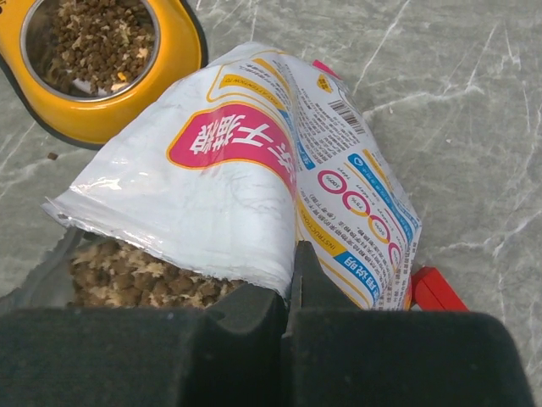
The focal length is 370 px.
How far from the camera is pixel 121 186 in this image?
162mm

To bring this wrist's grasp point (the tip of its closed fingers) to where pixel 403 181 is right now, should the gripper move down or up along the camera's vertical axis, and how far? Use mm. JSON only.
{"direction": "up", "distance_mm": 43}

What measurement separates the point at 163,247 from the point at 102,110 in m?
0.305

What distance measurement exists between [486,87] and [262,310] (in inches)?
18.31

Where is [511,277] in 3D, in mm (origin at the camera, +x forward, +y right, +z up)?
(392, 275, -85)

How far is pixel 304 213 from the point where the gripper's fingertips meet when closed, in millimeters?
54

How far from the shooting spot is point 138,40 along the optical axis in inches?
16.95

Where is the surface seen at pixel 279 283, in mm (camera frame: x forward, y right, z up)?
(101, 3, -22)

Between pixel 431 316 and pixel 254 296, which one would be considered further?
pixel 254 296

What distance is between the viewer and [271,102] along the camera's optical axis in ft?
0.598

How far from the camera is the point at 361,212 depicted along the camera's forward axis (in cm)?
22.9

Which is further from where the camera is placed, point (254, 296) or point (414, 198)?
point (414, 198)

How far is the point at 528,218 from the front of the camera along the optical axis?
400mm

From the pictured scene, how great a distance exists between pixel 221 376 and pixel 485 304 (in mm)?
436

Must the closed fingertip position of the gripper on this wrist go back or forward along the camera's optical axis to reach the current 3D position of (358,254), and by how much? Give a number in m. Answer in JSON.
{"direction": "forward", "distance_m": 0.062}

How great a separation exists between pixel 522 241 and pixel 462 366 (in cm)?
46.1

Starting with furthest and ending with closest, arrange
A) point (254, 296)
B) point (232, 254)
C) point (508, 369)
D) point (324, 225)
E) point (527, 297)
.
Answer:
point (527, 297) > point (324, 225) > point (232, 254) > point (254, 296) > point (508, 369)

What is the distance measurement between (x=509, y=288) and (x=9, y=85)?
0.615m

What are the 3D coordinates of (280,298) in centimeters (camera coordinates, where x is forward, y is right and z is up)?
(9.1, 0.3, -2.3)

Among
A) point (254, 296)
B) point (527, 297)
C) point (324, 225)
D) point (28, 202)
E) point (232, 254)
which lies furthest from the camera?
point (28, 202)

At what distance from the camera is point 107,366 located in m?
0.032

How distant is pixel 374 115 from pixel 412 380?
0.427 metres

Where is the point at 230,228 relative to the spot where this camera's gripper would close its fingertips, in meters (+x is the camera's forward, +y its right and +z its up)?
(-0.015, -0.025, 0.009)

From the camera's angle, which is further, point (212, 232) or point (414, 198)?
point (414, 198)

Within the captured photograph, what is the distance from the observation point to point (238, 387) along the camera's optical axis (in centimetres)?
5.2

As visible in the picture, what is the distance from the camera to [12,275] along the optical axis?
0.419 metres

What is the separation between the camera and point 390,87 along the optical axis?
42.7 centimetres
